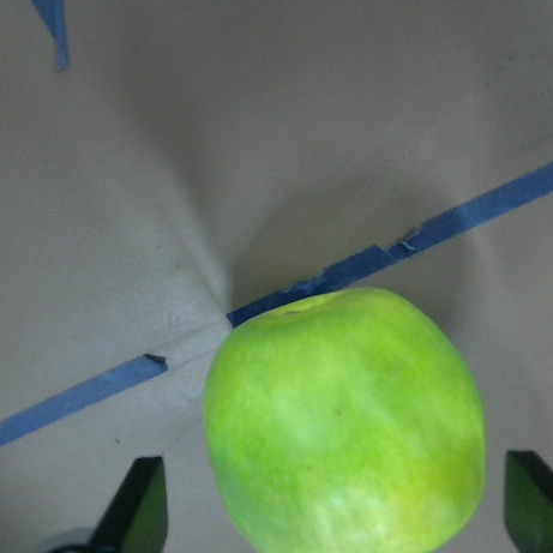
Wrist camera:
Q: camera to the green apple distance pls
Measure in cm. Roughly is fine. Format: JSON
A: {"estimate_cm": 14}
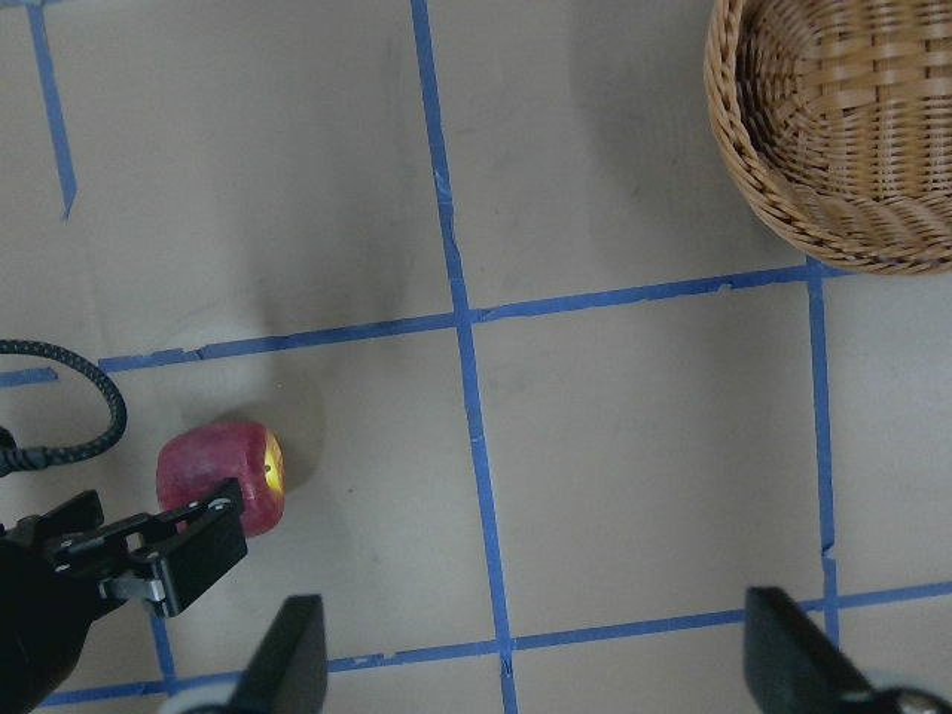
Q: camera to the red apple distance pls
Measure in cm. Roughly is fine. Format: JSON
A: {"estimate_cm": 41}
